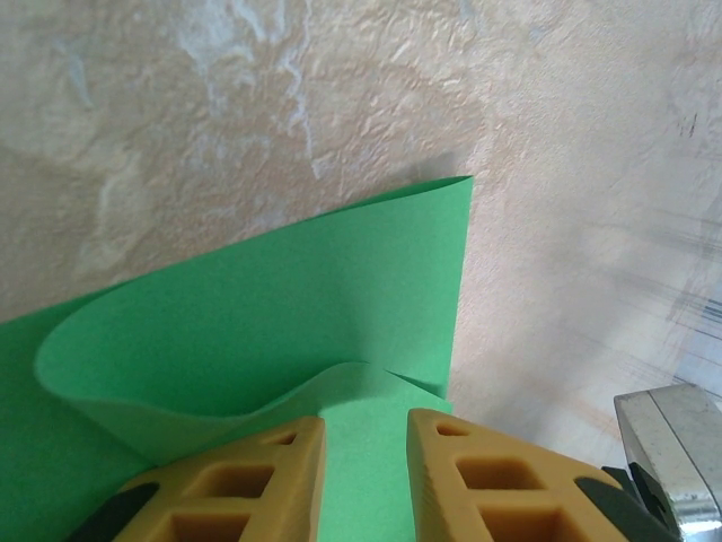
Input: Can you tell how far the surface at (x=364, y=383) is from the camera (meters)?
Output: Roughly 0.096 meters.
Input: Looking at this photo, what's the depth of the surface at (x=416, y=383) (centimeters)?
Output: 11.2 centimeters.
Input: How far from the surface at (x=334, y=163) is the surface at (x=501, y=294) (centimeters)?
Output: That's roughly 7.9 centimeters.
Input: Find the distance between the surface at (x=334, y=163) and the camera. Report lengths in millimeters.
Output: 71 millimeters or so.
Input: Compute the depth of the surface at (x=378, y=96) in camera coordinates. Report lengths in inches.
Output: The depth is 2.9 inches.
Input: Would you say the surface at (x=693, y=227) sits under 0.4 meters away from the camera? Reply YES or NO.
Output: YES
